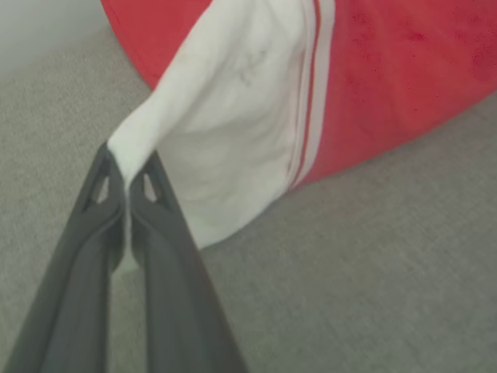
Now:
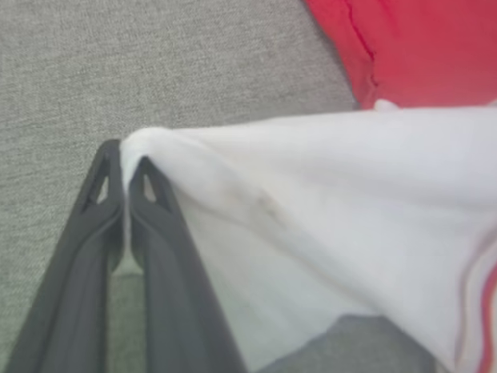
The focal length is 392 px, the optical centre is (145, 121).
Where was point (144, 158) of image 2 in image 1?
moved
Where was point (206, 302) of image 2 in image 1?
on the gripper
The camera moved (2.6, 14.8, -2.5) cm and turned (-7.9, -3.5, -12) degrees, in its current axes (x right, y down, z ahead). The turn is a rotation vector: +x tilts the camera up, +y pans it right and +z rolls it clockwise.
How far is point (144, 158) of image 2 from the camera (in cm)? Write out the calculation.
In image 1: it moved, so can't triangulate
Depth by eye ≈ 9.3 cm
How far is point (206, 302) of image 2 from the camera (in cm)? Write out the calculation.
In image 1: it moves with the camera, so can't triangulate
Depth by eye ≈ 6.1 cm
